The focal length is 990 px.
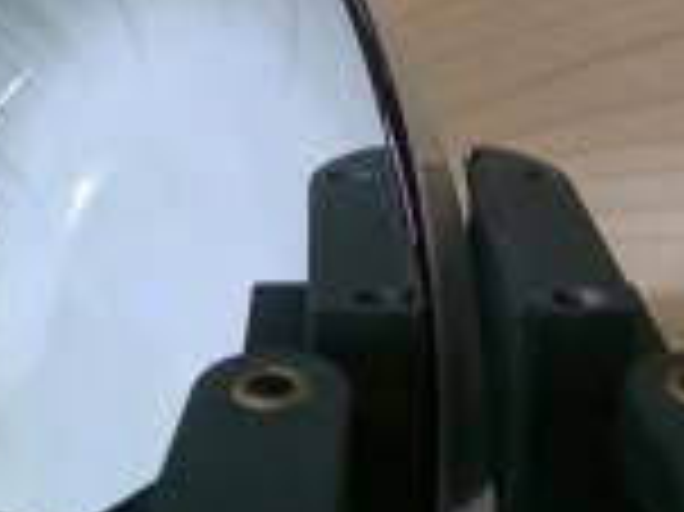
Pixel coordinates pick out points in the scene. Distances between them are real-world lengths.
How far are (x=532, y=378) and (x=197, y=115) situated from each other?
0.362 ft

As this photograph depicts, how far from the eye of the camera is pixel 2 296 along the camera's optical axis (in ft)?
0.68

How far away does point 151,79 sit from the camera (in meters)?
0.18

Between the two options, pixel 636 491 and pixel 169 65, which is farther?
pixel 169 65

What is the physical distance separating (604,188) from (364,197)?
0.14m

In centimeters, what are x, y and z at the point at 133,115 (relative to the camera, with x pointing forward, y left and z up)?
(18.6, 4.0, 2.7)

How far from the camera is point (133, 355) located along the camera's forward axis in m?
0.18

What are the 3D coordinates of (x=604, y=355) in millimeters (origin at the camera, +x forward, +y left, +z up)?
(76, -20, -7)

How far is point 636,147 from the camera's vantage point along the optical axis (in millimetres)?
213

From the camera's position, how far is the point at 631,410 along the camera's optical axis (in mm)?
70

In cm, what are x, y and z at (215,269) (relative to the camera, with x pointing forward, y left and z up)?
(17.0, 2.2, -0.2)

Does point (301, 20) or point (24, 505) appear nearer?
point (301, 20)

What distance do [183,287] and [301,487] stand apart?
11.6cm

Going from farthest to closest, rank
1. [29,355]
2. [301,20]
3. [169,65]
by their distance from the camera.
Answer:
1. [29,355]
2. [169,65]
3. [301,20]

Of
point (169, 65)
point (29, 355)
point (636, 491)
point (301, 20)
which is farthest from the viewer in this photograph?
point (29, 355)

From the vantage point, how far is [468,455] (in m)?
0.09

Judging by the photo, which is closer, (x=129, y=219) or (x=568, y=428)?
(x=568, y=428)

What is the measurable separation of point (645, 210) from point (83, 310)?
0.12 metres

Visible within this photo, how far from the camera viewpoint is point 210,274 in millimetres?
170

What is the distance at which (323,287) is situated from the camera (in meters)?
0.08

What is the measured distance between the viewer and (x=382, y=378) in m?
0.08

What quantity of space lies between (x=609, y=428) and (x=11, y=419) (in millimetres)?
153
